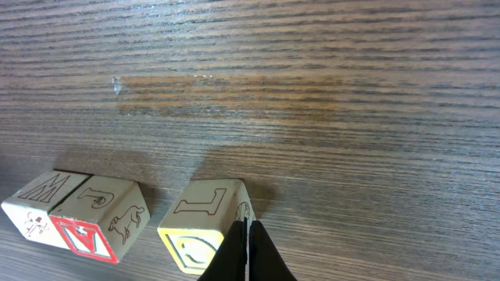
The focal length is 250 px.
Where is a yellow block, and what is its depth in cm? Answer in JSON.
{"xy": [199, 227], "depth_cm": 9.4}
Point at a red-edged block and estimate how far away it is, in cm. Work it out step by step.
Pixel: (102, 222)
Endpoints: (70, 248), (139, 189)
Apparent size = √((139 - 70)² + (248 - 189)²) = 91 px
Real size ≈ 4.5 cm
Depth = focal length × real size / apparent size = 250 × 4.5 / 91 = 12.4 cm
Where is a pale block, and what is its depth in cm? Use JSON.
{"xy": [35, 206], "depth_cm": 12.1}
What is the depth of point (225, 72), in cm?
9.1
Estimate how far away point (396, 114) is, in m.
0.08
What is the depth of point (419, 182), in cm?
9.5
